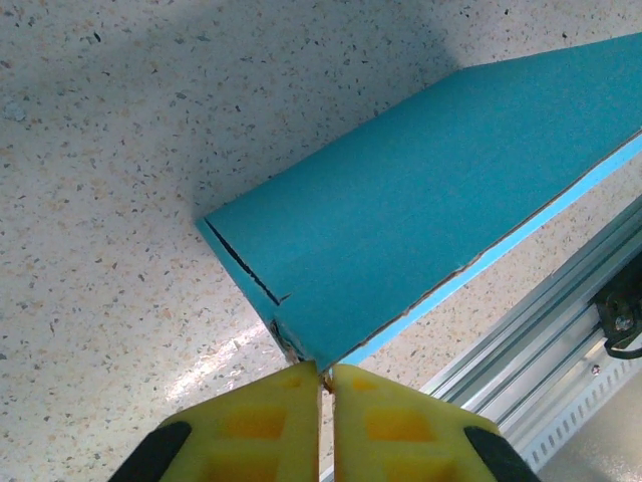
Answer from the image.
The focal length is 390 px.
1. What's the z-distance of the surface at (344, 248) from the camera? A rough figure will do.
The camera is 12 cm from the surface at (344, 248).
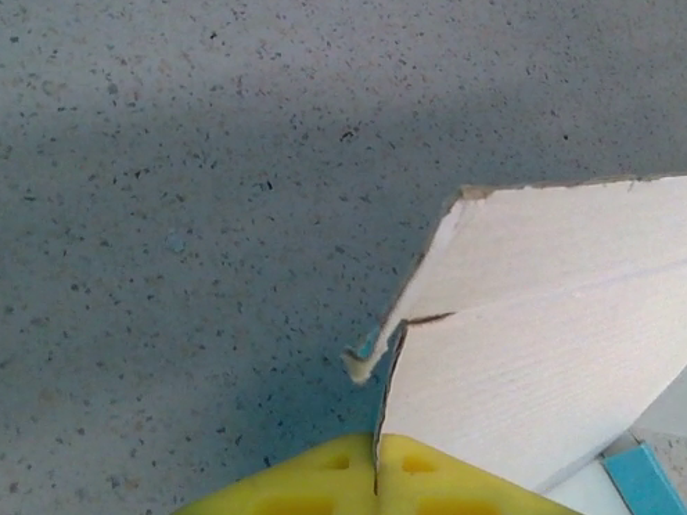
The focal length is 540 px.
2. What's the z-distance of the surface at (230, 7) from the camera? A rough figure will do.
The camera is 27 cm from the surface at (230, 7).
